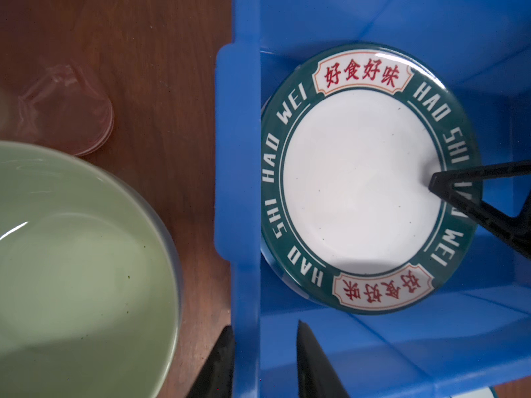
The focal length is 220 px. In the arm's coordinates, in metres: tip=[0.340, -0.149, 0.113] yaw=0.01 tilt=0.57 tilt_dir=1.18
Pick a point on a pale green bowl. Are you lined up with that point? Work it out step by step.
Pale green bowl: pixel (40, 275)
Where the gripper would land: (265, 330)
Error right in the image ≈ -0.139 m
Error up in the image ≈ 0.008 m
Image right, in the arm's axes = (cos(yaw), sin(yaw)) = (cos(0.01), sin(0.01)) = (1.000, 0.010)
Image up, in the arm's axes = (-sin(yaw), cos(yaw)) = (-0.010, 1.000)
Move = error right · image right + error up · image up = -0.139 · (1.000, 0.010) + 0.008 · (-0.010, 1.000) = (-0.139, 0.007) m
New position = tip + move = (0.340, -0.149) + (-0.139, 0.007) = (0.201, -0.142) m
Length of the move = √((-0.139)² + 0.007²) = 0.139 m
Lined up (within 0.02 m)? 0.139 ≥ 0.02, so no
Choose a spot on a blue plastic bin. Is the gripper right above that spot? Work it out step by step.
Blue plastic bin: pixel (245, 172)
Where the gripper would land: (265, 330)
Error right in the image ≈ -0.008 m
Error up in the image ≈ 0.064 m
Image right, in the arm's axes = (cos(yaw), sin(yaw)) = (cos(0.01), sin(0.01)) = (1.000, 0.010)
Image up, in the arm's axes = (-sin(yaw), cos(yaw)) = (-0.010, 1.000)
Move = error right · image right + error up · image up = -0.008 · (1.000, 0.010) + 0.064 · (-0.010, 1.000) = (-0.009, 0.064) m
New position = tip + move = (0.340, -0.149) + (-0.009, 0.064) = (0.331, -0.085) m
Length of the move = √((-0.009)² + 0.064²) = 0.065 m
Lined up (within 0.02 m)? 0.065 ≥ 0.02, so no
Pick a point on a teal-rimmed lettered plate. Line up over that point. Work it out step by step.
Teal-rimmed lettered plate: pixel (357, 178)
Where the gripper would land: (265, 330)
Error right in the image ≈ 0.103 m
Error up in the image ≈ 0.078 m
Image right, in the arm's axes = (cos(yaw), sin(yaw)) = (cos(0.01), sin(0.01)) = (1.000, 0.010)
Image up, in the arm's axes = (-sin(yaw), cos(yaw)) = (-0.010, 1.000)
Move = error right · image right + error up · image up = 0.103 · (1.000, 0.010) + 0.078 · (-0.010, 1.000) = (0.102, 0.079) m
New position = tip + move = (0.340, -0.149) + (0.102, 0.079) = (0.442, -0.070) m
Length of the move = √(0.102² + 0.079²) = 0.129 m
Lined up already (within 0.02 m)? 0.129 ≥ 0.02, so no
